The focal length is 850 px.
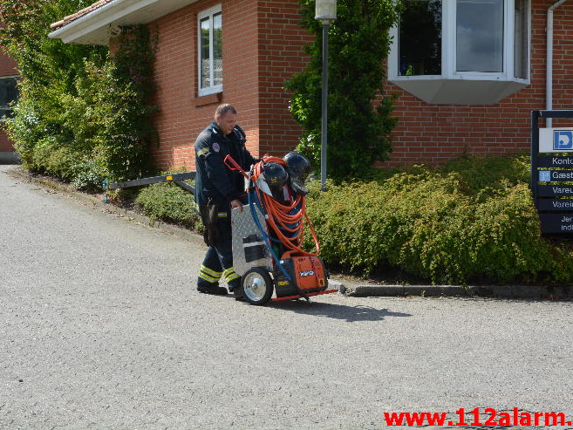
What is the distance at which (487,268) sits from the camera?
8.47 meters

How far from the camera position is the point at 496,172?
10780mm

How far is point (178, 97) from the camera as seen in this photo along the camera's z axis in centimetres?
1513

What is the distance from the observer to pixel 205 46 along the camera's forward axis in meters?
14.4

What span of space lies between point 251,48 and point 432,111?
293 centimetres

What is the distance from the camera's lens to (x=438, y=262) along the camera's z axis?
8461mm

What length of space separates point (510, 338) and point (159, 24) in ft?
36.4

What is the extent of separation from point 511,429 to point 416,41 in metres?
9.09

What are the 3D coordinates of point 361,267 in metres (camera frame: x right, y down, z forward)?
(0.80, 0.56, 9.10)

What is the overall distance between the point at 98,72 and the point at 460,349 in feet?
41.2

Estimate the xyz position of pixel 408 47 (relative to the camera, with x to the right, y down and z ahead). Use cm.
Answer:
(183, -251, 1270)

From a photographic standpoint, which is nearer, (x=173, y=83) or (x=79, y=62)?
(x=173, y=83)

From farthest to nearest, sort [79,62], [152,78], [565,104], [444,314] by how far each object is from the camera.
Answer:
[79,62] > [152,78] > [565,104] > [444,314]

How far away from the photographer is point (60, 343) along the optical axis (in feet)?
20.5

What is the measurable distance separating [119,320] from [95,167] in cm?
990

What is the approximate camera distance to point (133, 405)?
15.9ft

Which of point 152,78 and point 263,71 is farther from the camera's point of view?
point 152,78

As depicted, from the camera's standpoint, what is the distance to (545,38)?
13482mm

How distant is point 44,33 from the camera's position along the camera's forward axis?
2094cm

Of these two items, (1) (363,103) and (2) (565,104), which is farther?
(2) (565,104)

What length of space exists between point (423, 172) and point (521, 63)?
3709 mm

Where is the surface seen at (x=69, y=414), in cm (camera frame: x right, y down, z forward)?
(-120, 110, 468)

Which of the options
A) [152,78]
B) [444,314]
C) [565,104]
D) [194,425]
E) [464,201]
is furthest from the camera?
[152,78]
